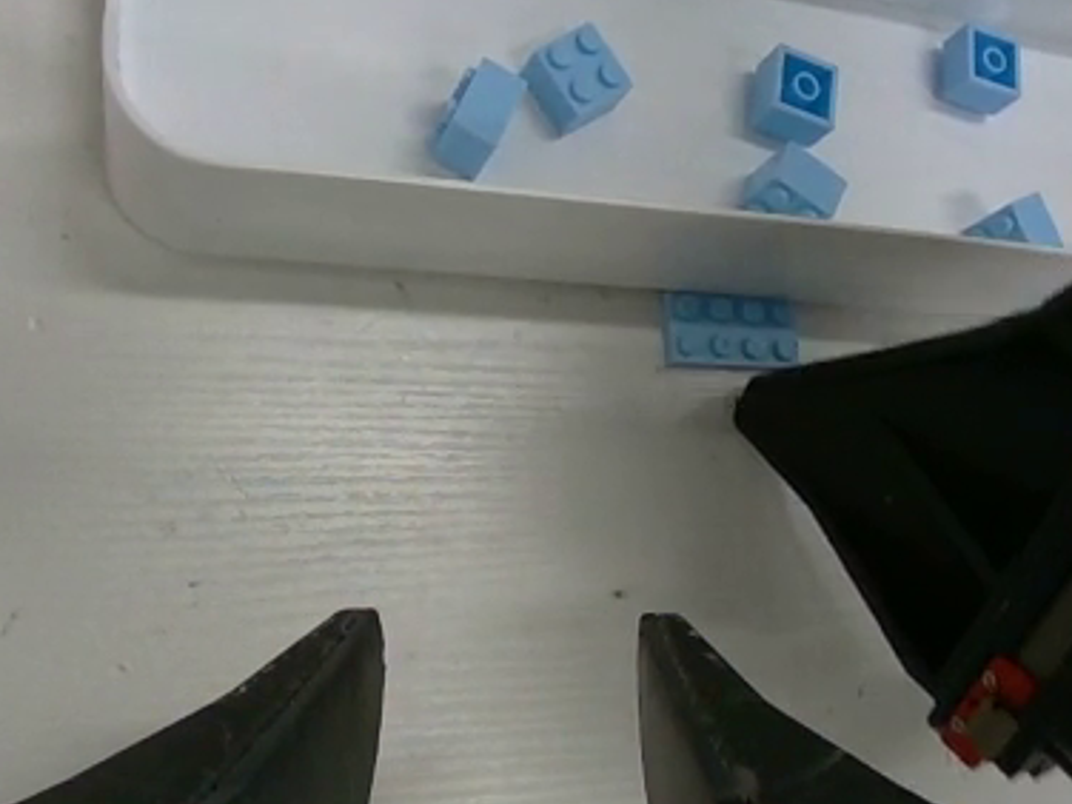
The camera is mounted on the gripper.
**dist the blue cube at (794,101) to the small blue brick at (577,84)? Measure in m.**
0.052 metres

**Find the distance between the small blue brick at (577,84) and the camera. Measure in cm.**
22.2 centimetres

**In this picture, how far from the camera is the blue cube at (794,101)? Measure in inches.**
9.5 inches

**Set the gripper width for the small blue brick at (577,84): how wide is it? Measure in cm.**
1.8 centimetres

